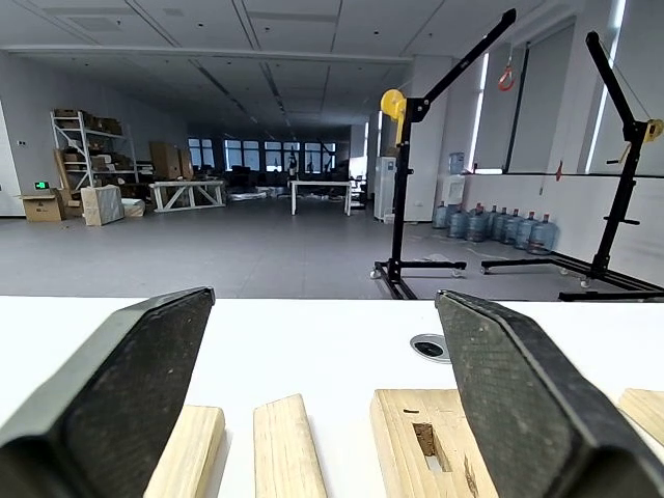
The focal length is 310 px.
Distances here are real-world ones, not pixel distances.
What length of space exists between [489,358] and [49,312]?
1.719ft

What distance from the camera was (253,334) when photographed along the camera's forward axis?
1.191ft

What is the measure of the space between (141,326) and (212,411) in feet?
0.603

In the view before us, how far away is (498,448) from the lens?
0.065m

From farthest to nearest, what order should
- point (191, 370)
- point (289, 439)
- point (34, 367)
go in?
1. point (34, 367)
2. point (289, 439)
3. point (191, 370)

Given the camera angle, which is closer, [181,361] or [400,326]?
[181,361]

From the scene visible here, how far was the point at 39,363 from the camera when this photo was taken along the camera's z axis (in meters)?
0.304

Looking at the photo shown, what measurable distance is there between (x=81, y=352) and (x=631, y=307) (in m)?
0.621

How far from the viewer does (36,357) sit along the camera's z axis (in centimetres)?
31.3

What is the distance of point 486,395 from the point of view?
0.230 feet

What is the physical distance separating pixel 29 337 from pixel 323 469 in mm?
367

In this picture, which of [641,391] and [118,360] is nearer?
[118,360]

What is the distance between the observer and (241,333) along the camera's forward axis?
36.5 centimetres

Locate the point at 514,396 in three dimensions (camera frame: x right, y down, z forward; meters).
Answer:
(0.035, 0.024, 0.061)

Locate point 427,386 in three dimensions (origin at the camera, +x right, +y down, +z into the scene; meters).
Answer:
(0.086, 0.102, 0.282)

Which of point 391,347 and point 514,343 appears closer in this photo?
point 514,343

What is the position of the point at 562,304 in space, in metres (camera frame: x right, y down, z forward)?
(0.335, 0.047, 0.458)

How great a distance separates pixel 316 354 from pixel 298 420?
119 mm

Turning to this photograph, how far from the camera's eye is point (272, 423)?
208 millimetres

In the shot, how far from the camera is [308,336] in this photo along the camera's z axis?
1.190ft

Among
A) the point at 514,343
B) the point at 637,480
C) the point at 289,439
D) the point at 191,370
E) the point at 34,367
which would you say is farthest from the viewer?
the point at 34,367

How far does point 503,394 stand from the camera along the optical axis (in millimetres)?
64
